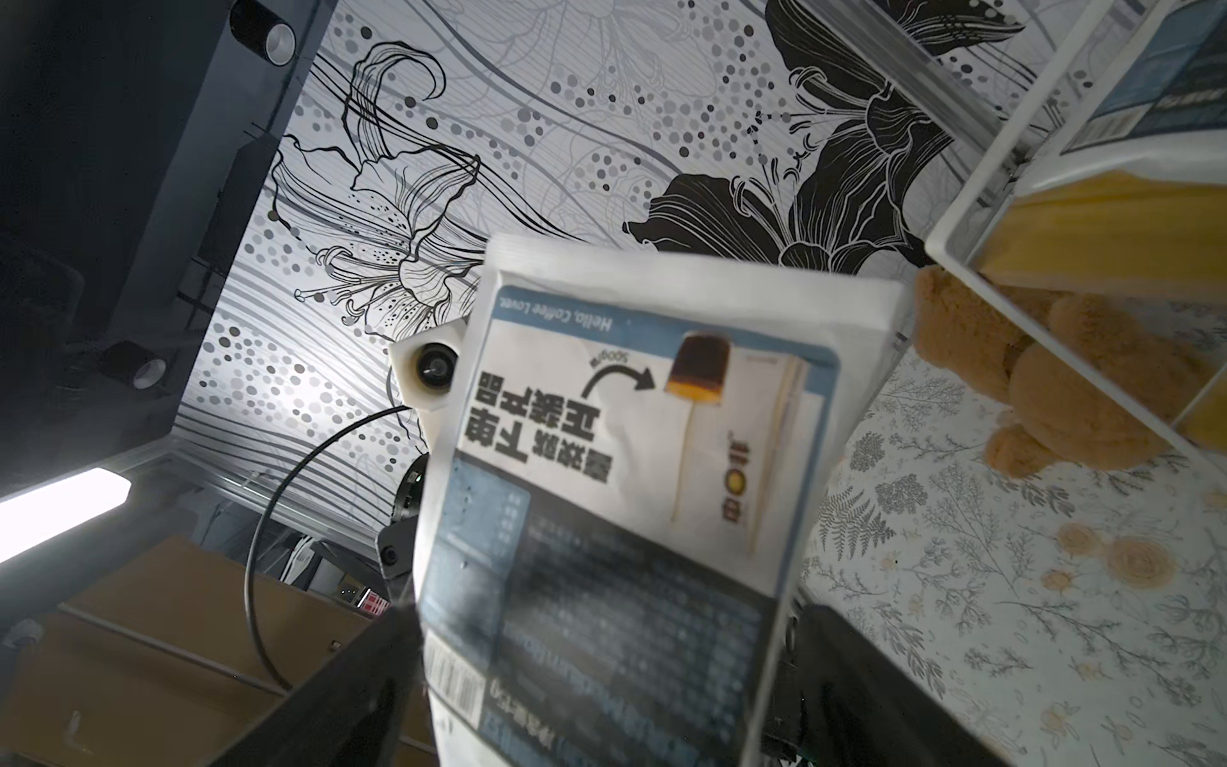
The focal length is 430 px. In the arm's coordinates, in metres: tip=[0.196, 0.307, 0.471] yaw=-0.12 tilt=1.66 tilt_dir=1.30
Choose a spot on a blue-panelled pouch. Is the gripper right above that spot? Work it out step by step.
Blue-panelled pouch: at (638, 503)
Spot straight below the gripper: (610, 628)
Gap right in the image ≈ 0.029 m
Gap up in the image ≈ -0.003 m
Image right, in the arm's axes = (cos(yaw), sin(yaw)) = (cos(-0.12), sin(-0.12)) = (0.993, -0.120)
Image up, in the arm's axes = (-sin(yaw), cos(yaw)) = (0.120, 0.993)
Move = gap right × image right + gap up × image up = 0.029 × (0.993, -0.120) + (-0.003) × (0.120, 0.993) = (0.028, -0.006) m
New position = tip + move = (0.196, 0.307) + (0.028, -0.006) = (0.224, 0.301) m
Distance to move = √(0.028² + (-0.006)²) = 0.029 m
Lined up (within 0.02 m)? 0.029 ≥ 0.02, so no
